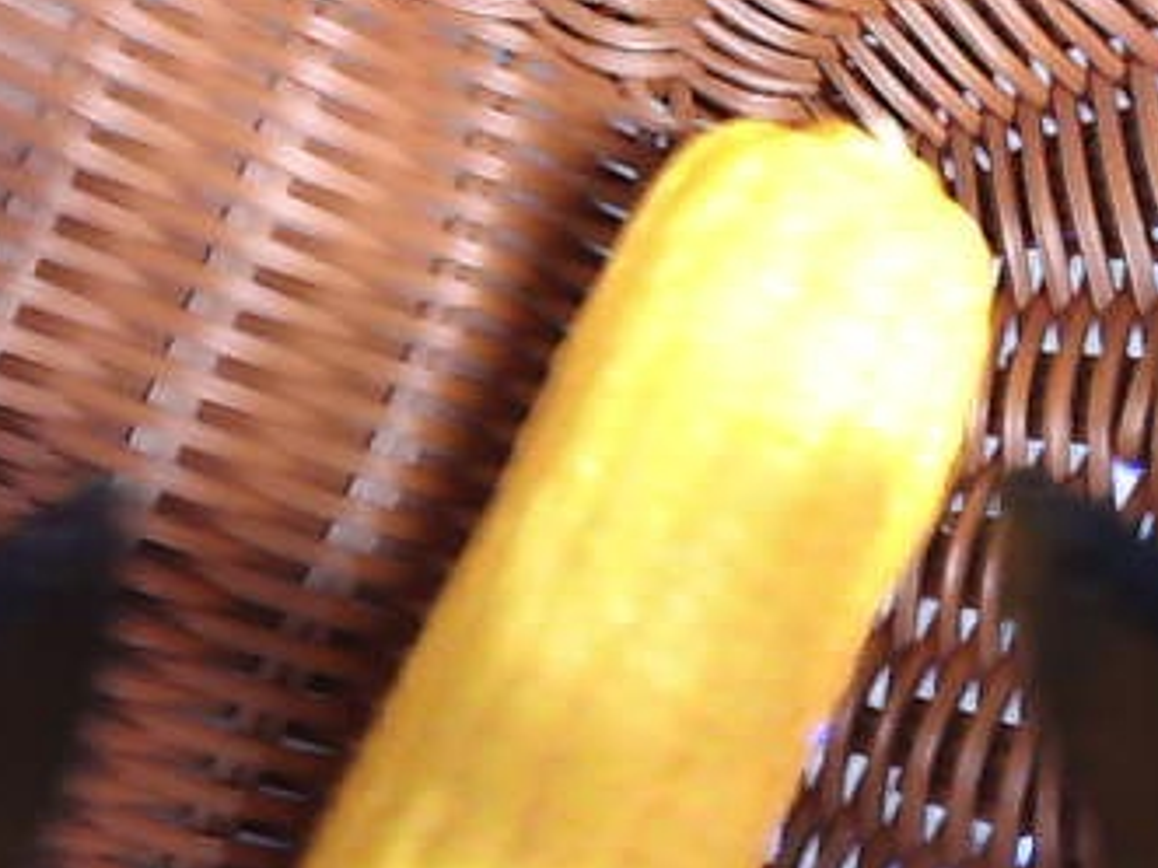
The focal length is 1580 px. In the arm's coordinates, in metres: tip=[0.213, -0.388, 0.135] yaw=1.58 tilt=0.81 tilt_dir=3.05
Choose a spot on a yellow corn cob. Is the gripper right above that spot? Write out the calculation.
Yellow corn cob: pixel (533, 859)
Going straight down, the gripper lands at: (526, 624)
Error right in the picture ≈ 0.002 m
Error up in the picture ≈ -0.022 m
Picture right, in the arm's axes = (cos(yaw), sin(yaw)) = (cos(1.58), sin(1.58)) = (-0.009, 1.000)
Picture up, in the arm's axes = (-sin(yaw), cos(yaw)) = (-1.000, -0.009)
Move = error right × picture right + error up × picture up = 0.002 × (-0.009, 1.000) + (-0.022) × (-1.000, -0.009) = (0.022, 0.002) m
Goal = tip + move = (0.213, -0.388) + (0.022, 0.002) = (0.235, -0.386) m
Length of the move = √(0.022² + 0.002²) = 0.022 m
Lined up (within 0.02 m)? 0.022 ≥ 0.02, so no
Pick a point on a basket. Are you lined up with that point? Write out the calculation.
Basket: pixel (131, 36)
Going straight down, the gripper lands at: (526, 624)
Error right in the picture ≈ -0.050 m
Error up in the picture ≈ 0.074 m
Picture right, in the arm's axes = (cos(yaw), sin(yaw)) = (cos(1.58), sin(1.58)) = (-0.009, 1.000)
Picture up, in the arm's axes = (-sin(yaw), cos(yaw)) = (-1.000, -0.009)
Move = error right × picture right + error up × picture up = -0.050 × (-0.009, 1.000) + 0.074 × (-1.000, -0.009) = (-0.074, -0.051) m
Goal = tip + move = (0.213, -0.388) + (-0.074, -0.051) = (0.139, -0.439) m
Length of the move = √((-0.074)² + (-0.051)²) = 0.090 m
Lined up (within 0.02 m)? 0.090 ≥ 0.02, so no
